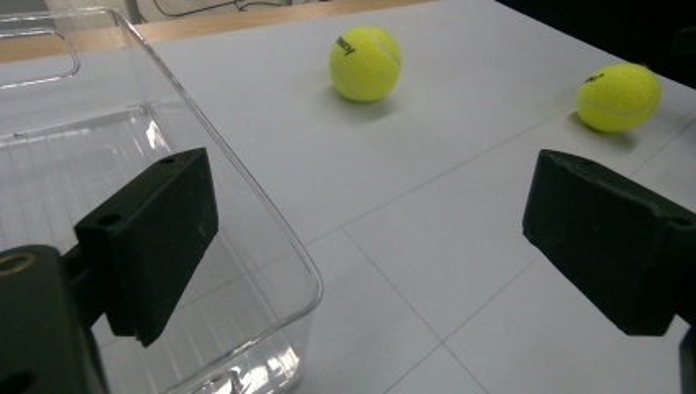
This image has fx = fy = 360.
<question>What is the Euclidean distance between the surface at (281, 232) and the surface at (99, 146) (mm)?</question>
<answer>194mm.</answer>
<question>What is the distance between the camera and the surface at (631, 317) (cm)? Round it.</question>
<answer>7cm.</answer>
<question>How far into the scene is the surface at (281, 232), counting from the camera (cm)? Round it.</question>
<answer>13cm.</answer>
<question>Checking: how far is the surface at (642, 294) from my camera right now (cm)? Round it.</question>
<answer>7cm.</answer>
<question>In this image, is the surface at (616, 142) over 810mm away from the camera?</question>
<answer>No.</answer>
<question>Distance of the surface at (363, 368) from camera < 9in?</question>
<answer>Yes.</answer>
